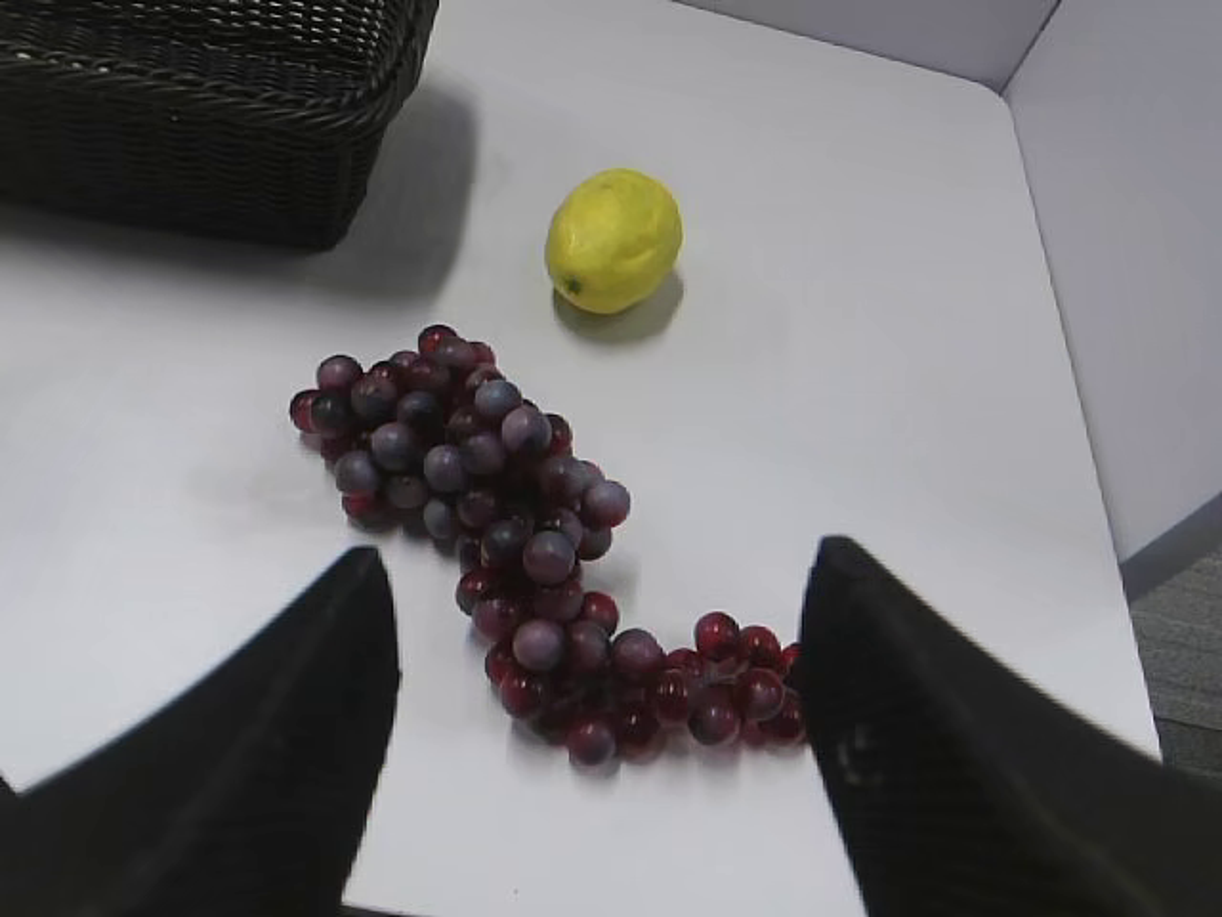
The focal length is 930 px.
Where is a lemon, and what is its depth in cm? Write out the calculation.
Pixel: (611, 237)
Endpoints: (565, 300), (662, 182)
Span in the image = sqrt((662 - 565)^2 + (300 - 182)^2) = 153 px
Physical span ≈ 6.9 cm
Distance = focal length * physical span / span in the image = 930 * 6.9 / 153 = 41.9 cm
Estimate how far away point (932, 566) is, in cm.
38.4
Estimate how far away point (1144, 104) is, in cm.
47.6
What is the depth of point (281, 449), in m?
0.376
